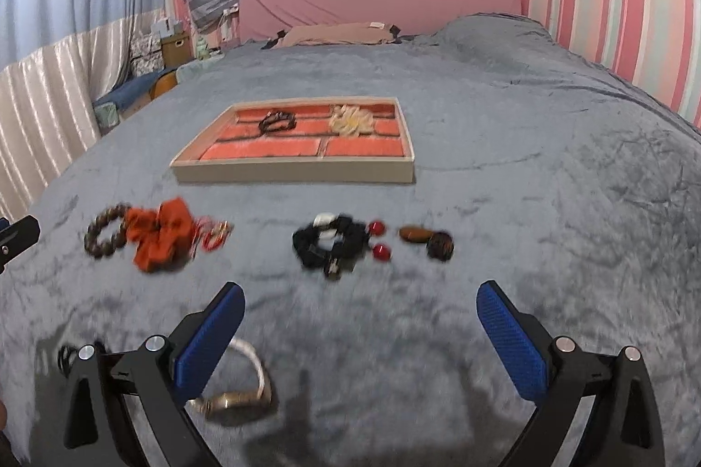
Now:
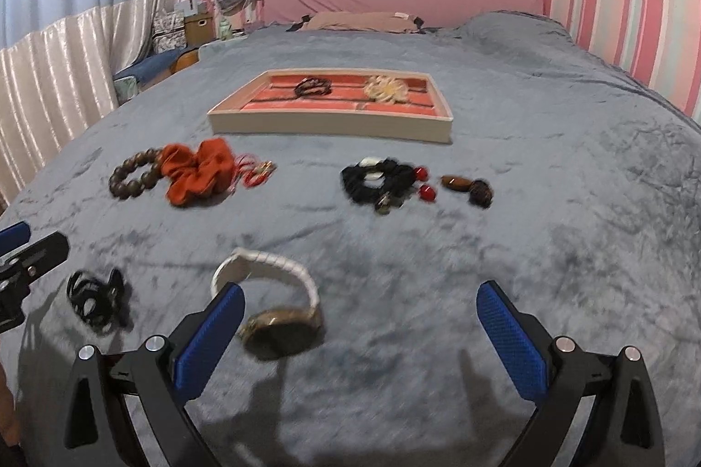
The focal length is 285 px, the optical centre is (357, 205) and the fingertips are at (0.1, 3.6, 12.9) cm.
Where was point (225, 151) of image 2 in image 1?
[183, 214]
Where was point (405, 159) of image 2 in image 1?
[360, 214]
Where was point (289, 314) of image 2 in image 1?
[240, 397]
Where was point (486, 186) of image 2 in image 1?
[446, 237]
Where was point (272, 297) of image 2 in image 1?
[230, 370]
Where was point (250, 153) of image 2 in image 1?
[207, 213]
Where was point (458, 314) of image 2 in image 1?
[405, 383]
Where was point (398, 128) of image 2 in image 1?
[358, 172]
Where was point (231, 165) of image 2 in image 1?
[190, 228]
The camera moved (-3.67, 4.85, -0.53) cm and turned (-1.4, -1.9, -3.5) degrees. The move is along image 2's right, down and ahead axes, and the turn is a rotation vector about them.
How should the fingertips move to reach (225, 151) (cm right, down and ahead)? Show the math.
In image 1: (183, 214)
Lens distortion: too large to triangulate
Depth ~ 26.7 cm
Right of the camera ~ -13.7 cm
Down from the camera ~ -5.5 cm
Offset = (right, down, depth) - fingertips = (-13.7, -5.5, 26.7) - (0.1, 3.6, 12.9) = (-13.8, -9.1, 13.8) cm
Would the fingertips close on that exact spot? no
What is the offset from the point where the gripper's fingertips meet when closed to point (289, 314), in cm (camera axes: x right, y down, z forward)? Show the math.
In image 1: (240, 397)
Lens distortion: too large to triangulate
Depth ~ 13.7 cm
Right of the camera ~ -3.5 cm
Down from the camera ~ 5.7 cm
Offset = (right, down, depth) - fingertips = (-3.5, 5.7, 13.7) - (0.1, 3.6, 12.9) = (-3.6, 2.1, 0.8) cm
Would the fingertips close on that exact spot? no
